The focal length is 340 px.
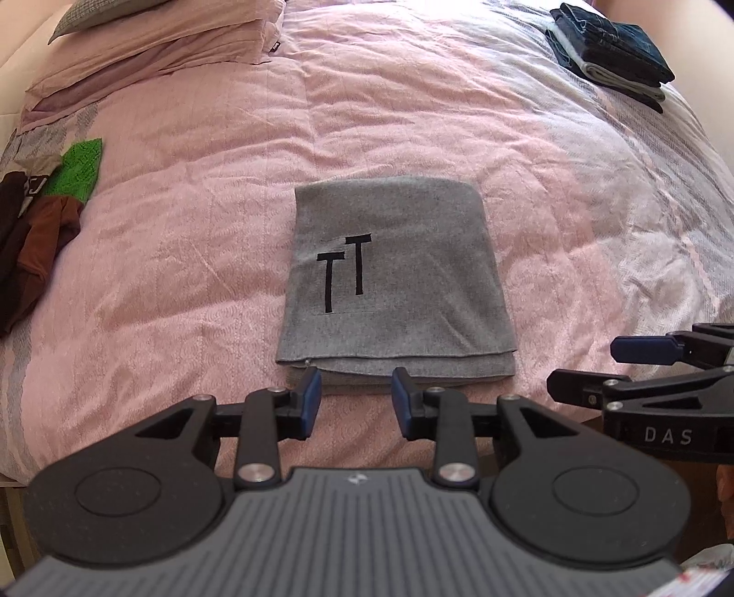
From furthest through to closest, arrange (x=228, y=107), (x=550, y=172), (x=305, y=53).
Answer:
(x=305, y=53) > (x=228, y=107) > (x=550, y=172)

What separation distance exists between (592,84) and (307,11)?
712 mm

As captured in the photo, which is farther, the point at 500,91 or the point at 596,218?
the point at 500,91

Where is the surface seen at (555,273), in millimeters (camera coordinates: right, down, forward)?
(235, -20, 363)

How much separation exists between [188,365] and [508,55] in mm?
802

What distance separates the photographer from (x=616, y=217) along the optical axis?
0.392 m

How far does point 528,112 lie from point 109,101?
0.843m

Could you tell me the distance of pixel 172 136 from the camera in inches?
18.24

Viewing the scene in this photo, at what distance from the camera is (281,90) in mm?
508

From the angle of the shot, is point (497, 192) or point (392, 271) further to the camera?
point (497, 192)

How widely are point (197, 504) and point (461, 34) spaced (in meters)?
0.861

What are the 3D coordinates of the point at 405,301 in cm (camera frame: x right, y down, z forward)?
(4.5, 1.2, 33.9)

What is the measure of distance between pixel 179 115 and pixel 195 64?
0.593 feet

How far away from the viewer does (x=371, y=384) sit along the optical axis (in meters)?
0.309

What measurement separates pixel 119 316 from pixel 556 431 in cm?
43.4

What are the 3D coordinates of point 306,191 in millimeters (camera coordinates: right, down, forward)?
(-62, -113, 377)

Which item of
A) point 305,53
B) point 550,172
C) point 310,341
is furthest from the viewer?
point 305,53

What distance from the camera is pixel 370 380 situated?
0.306m

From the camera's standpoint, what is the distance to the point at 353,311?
33.4 centimetres

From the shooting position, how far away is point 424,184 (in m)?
0.372

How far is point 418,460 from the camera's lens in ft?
0.953

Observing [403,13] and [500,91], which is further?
[403,13]

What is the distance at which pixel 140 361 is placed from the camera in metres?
0.316
